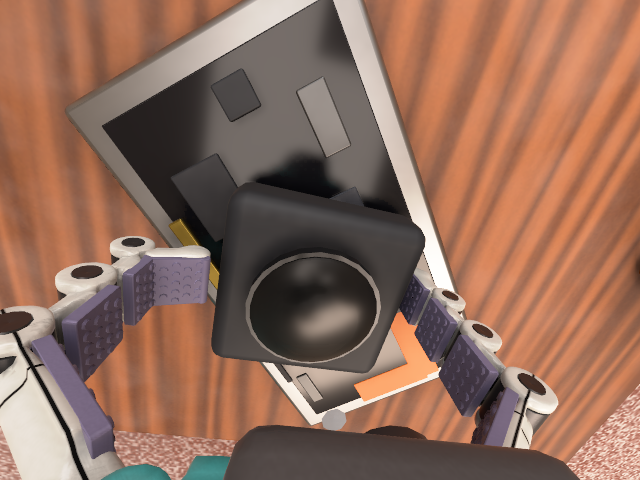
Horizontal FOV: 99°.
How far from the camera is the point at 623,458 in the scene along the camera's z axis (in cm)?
29.5

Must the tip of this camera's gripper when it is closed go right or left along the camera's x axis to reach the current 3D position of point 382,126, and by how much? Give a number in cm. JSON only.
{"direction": "right", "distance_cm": 3.8}

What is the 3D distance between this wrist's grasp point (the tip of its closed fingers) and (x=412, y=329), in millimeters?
86

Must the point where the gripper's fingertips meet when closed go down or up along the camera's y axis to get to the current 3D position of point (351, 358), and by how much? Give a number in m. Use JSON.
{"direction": "down", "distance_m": 0.048}

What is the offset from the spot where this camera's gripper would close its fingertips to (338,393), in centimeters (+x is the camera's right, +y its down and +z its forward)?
(2.2, 9.7, 4.8)

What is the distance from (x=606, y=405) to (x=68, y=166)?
427 millimetres

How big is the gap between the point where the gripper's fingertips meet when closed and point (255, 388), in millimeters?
117

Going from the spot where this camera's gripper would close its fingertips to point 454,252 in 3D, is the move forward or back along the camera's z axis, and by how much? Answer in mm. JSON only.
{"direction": "forward", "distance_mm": 20}

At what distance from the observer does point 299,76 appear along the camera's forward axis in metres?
0.119

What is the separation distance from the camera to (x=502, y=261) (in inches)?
6.81

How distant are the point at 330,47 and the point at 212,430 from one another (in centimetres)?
27.1

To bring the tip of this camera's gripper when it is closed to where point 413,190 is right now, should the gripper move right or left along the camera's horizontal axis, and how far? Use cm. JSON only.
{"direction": "right", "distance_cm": 5.8}

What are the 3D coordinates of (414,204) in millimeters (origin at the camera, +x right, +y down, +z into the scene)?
(51, -19, 146)

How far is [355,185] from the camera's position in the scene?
0.139 metres

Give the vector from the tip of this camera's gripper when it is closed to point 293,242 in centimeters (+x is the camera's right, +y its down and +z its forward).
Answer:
(-0.3, -1.3, -3.5)

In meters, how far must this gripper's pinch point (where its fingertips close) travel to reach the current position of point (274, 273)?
0.041

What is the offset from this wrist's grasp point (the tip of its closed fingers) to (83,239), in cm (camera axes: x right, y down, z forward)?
(-12.3, -1.5, 0.2)

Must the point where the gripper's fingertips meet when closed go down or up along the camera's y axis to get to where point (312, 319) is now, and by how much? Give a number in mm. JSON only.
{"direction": "down", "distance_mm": 19}

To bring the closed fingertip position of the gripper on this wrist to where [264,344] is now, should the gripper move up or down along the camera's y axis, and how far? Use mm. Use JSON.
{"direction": "down", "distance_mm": 33}
